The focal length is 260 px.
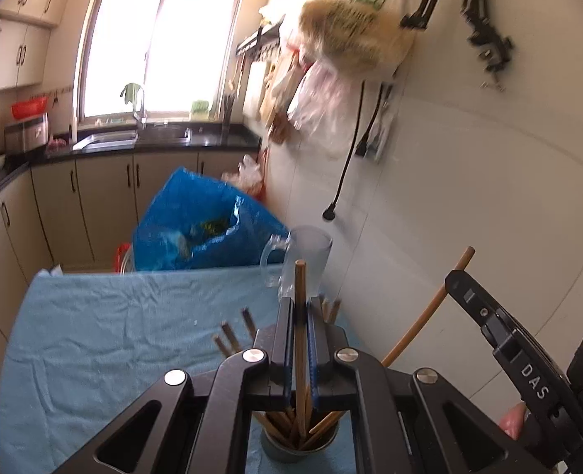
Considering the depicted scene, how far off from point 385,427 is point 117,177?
1.480 metres

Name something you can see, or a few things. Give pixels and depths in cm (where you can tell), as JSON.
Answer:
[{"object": "blue bag", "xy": [204, 223], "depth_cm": 78.6}, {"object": "white tiled wall", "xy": [490, 194], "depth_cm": 29.8}, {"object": "blue cloth", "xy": [108, 335], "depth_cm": 33.4}, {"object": "clear glass mug", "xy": [315, 255]}, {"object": "dark cup", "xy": [299, 445], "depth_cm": 20.9}]

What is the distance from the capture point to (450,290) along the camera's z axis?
5.63 inches

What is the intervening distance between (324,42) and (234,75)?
138.0cm

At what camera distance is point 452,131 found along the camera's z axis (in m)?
0.347

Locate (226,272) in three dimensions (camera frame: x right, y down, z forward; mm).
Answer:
(-144, 79, 547)

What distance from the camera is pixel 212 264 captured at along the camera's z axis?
592 millimetres

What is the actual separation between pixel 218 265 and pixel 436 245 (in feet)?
1.584

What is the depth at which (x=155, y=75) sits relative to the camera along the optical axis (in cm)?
136.1

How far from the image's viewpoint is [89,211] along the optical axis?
3.685ft

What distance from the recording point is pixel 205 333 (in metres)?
0.401

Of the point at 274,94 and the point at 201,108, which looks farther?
the point at 201,108

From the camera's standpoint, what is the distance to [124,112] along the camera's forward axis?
140.6 cm

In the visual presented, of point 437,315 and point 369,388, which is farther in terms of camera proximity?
point 437,315

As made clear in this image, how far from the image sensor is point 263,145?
4.235 feet

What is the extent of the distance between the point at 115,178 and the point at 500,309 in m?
1.507

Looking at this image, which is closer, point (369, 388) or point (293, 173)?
point (369, 388)

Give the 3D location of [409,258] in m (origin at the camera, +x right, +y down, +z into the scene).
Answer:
(0.234, 0.043, 0.469)
